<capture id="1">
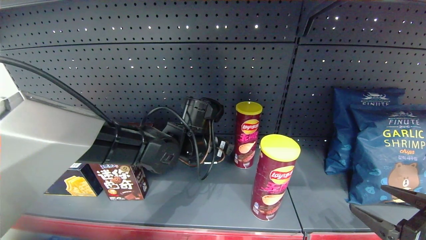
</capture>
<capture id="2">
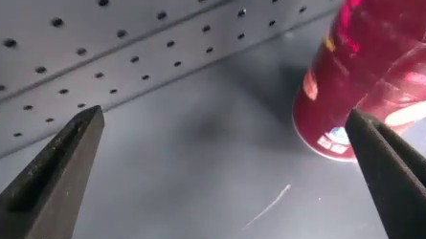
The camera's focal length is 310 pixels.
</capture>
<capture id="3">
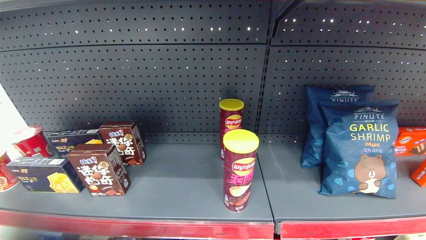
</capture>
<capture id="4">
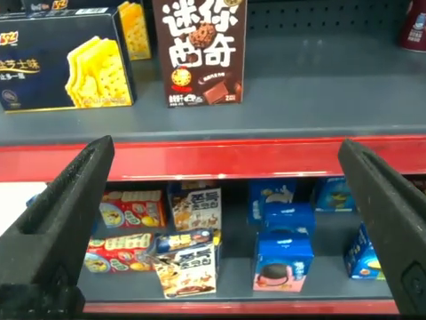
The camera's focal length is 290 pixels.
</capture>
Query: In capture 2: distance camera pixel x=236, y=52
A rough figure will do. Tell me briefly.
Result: The depth is 9 inches.
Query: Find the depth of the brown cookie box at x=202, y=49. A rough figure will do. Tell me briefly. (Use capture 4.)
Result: Roughly 12 inches.
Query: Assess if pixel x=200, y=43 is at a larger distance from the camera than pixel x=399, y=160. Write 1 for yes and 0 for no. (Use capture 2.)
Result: 1
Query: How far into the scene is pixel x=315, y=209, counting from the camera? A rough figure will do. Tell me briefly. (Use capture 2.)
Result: That's 7 inches.
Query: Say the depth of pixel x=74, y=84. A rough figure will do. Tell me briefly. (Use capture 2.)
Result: Around 7 inches.
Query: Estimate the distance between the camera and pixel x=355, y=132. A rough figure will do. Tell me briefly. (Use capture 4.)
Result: Pixel x=355, y=132 sits about 12 inches away.
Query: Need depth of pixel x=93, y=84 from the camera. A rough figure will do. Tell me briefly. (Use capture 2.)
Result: The depth is 7 inches.
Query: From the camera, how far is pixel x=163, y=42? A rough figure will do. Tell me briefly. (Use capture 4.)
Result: Maybe 11 inches.
